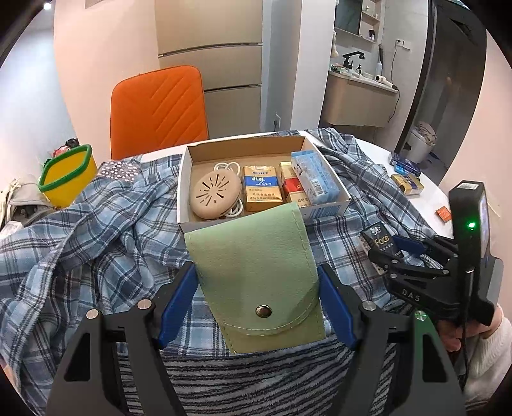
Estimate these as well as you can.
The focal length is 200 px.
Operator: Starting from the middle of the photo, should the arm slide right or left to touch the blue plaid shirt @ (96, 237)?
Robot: left
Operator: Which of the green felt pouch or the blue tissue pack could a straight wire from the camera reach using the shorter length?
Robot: the green felt pouch
